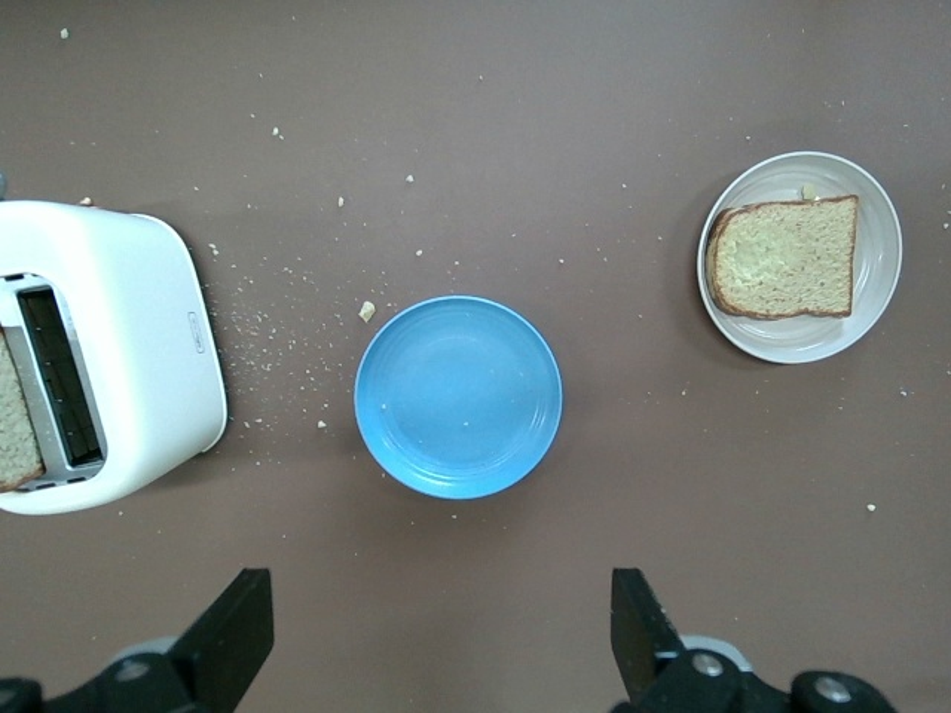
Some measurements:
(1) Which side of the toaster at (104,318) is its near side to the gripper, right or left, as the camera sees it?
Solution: Right.
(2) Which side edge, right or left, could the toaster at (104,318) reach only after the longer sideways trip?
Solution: Right.
